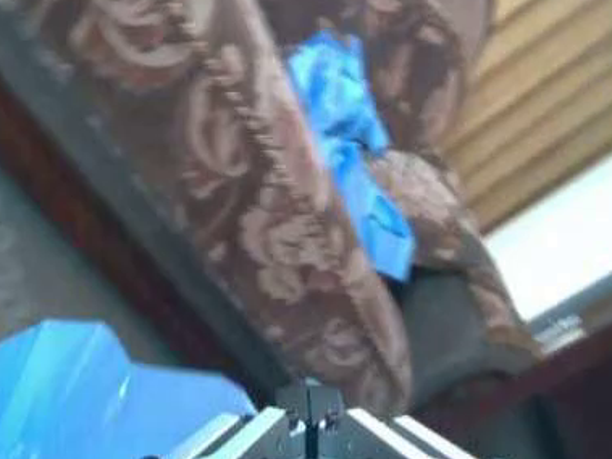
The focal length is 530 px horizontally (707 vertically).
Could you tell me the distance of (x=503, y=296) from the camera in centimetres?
143.4

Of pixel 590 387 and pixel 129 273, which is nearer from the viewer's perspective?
pixel 590 387

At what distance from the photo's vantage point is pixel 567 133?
9.999 ft

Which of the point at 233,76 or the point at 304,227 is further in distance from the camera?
the point at 304,227

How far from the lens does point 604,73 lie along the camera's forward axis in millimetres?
2868

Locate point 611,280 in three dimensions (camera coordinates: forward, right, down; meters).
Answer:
(2.373, 1.349, 0.168)

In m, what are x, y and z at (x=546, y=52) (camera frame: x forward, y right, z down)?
(2.758, 1.243, -0.688)

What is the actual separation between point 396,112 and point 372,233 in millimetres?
497

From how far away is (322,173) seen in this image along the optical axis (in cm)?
92.8

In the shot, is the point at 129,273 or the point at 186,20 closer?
the point at 186,20

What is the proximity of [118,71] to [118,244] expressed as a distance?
0.290 m

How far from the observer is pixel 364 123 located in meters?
1.409

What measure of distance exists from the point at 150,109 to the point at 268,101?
183 millimetres

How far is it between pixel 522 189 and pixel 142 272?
9.355ft

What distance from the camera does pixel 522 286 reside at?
2.624 meters

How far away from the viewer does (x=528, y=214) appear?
2796 millimetres

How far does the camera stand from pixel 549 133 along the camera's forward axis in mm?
3036

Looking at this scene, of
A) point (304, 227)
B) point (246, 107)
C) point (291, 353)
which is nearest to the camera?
point (246, 107)

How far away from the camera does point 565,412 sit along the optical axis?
0.647 meters

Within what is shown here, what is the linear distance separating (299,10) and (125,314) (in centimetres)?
69.2

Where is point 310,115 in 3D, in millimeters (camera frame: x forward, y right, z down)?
(1186, 11, -194)

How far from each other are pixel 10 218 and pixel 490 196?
9.562ft

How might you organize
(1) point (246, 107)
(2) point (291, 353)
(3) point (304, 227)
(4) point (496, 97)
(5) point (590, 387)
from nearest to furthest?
(5) point (590, 387)
(1) point (246, 107)
(3) point (304, 227)
(2) point (291, 353)
(4) point (496, 97)
